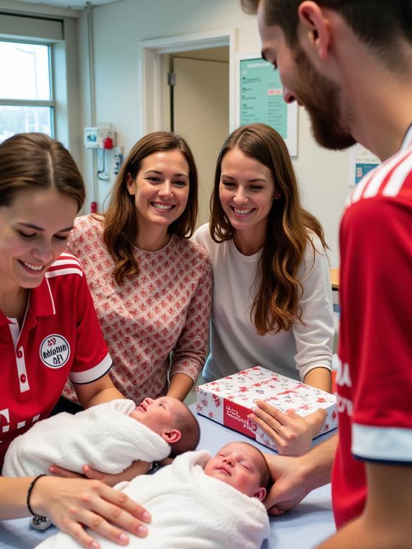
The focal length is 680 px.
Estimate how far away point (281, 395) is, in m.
1.882
